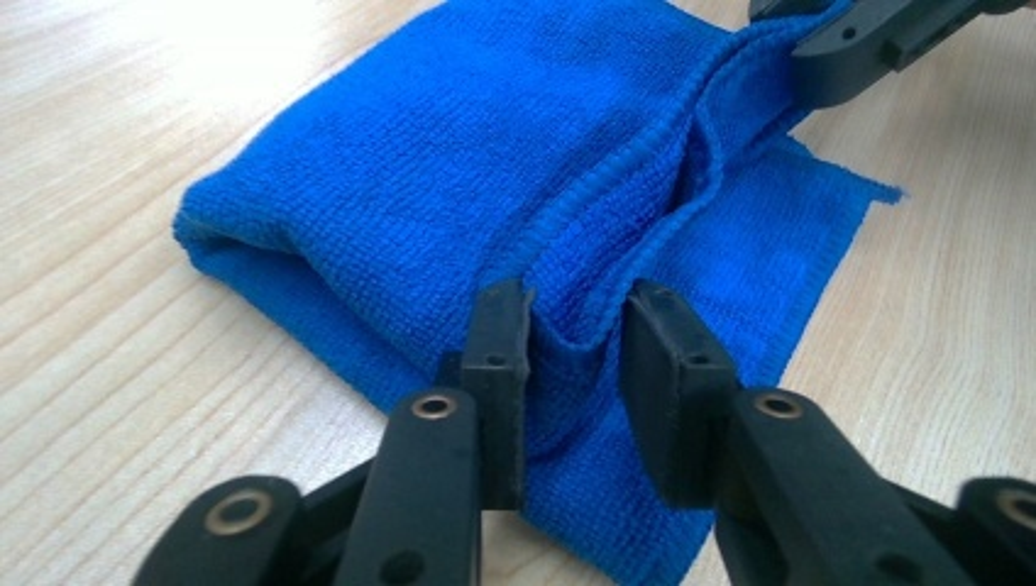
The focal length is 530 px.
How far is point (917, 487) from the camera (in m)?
0.13
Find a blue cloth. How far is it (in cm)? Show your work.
Position in the image: (548, 145)
Edge pixels: (380, 44), (790, 350)
Apparent span = √((790 - 380)² + (350 - 44)²) = 512 px
True span ≈ 13.8 cm
Distance = focal length × true span / apparent span = 530 × 13.8 / 512 = 14.3 cm
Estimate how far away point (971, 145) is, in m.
0.21
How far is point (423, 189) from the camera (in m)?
0.11
